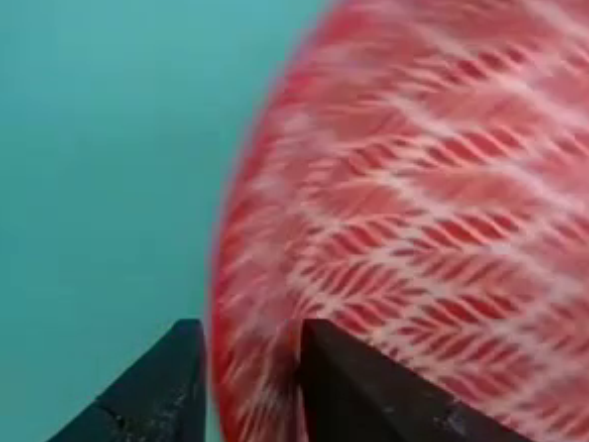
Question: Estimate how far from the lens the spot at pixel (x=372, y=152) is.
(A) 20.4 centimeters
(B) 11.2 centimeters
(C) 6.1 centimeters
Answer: (B) 11.2 centimeters

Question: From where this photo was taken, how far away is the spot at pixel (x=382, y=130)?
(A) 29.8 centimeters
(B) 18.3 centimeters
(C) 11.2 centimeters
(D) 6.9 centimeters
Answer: (C) 11.2 centimeters

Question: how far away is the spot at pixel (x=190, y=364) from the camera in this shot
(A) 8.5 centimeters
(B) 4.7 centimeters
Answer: (A) 8.5 centimeters

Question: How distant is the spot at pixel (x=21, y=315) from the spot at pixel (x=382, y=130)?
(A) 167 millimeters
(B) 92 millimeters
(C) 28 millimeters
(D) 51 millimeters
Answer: (B) 92 millimeters

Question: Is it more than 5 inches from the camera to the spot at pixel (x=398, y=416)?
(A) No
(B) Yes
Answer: (A) No

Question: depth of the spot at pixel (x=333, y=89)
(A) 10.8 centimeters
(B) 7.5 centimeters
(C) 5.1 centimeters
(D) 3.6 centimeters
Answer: (A) 10.8 centimeters

